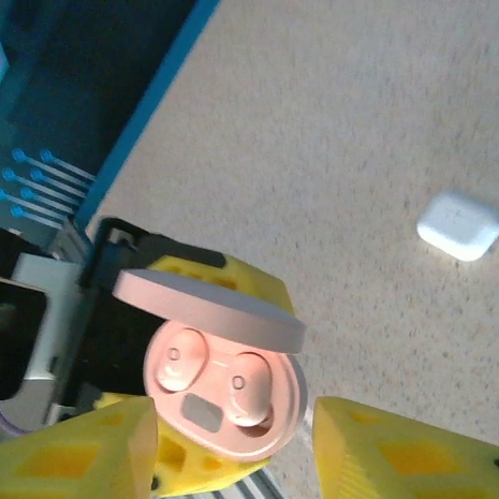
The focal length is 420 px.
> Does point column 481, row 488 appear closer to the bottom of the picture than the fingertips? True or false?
True.
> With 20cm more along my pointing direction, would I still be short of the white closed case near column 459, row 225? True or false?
True.
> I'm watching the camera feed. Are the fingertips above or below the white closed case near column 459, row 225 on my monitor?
In the 2D image, the fingertips are below the white closed case near column 459, row 225.
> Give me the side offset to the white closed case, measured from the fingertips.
18.1cm right or so.
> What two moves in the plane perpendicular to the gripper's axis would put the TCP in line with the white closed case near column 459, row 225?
Move 18.1cm right and 4.8cm down.
